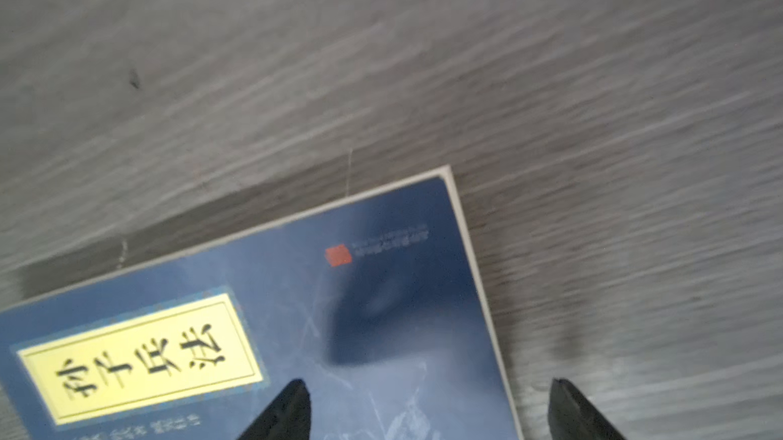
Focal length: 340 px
Robot gripper question: is the outermost navy book within 200 millimetres of the fingertips in a straight line?

Yes

Does the yellow title label show up to the right of the hand in the frame?

No

